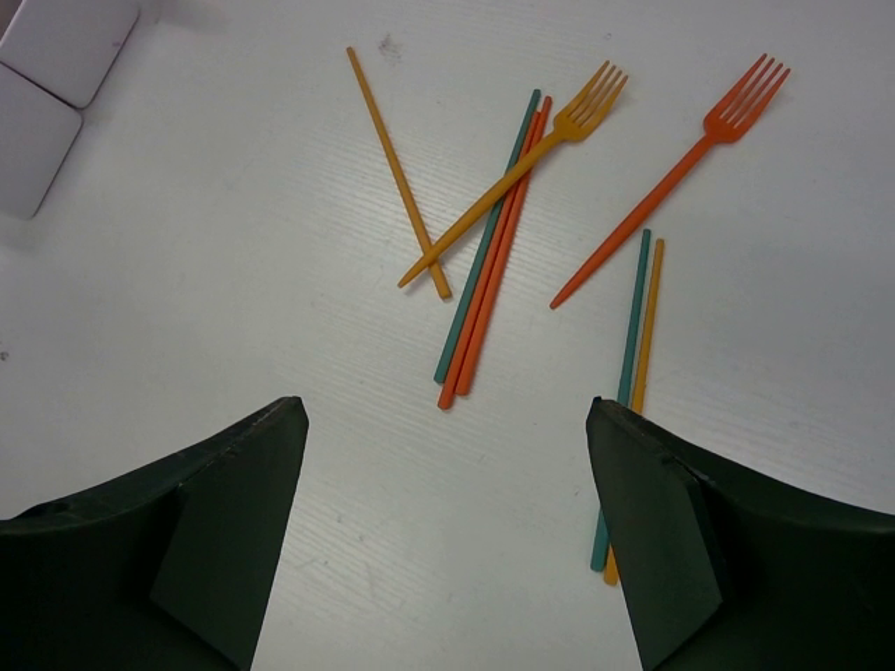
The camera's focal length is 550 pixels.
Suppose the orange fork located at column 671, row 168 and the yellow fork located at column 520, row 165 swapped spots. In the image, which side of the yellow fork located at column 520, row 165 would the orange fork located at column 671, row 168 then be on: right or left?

left

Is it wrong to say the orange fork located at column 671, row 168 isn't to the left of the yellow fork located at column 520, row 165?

no

